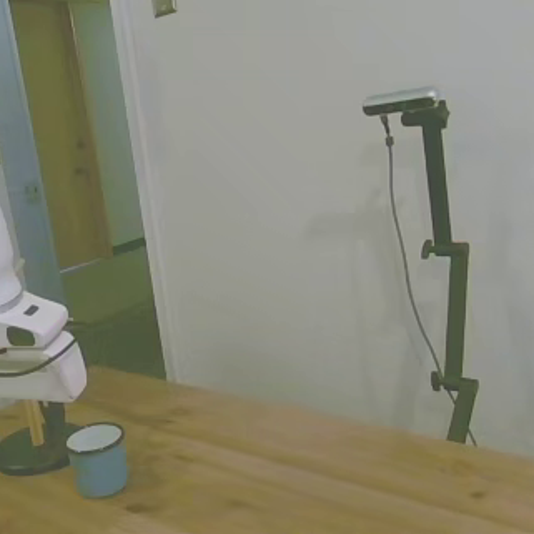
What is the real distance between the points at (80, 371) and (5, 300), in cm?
11.7
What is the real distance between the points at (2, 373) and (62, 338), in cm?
8.5
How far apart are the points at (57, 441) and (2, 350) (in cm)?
14.2
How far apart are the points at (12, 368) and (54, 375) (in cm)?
5.2
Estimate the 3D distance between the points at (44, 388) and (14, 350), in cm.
5.9
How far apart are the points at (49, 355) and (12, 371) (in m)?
0.063
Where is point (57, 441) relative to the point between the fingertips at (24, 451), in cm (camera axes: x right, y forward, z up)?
4.6, -2.4, 1.8
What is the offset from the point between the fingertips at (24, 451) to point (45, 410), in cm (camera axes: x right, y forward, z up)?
3.9, -5.5, 6.2
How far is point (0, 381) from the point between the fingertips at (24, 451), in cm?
11.7
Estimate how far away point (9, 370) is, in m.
0.741
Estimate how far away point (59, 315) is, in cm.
72.5
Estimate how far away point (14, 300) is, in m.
0.711
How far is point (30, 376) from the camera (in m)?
0.736
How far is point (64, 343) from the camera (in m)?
0.723
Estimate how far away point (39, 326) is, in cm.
69.7
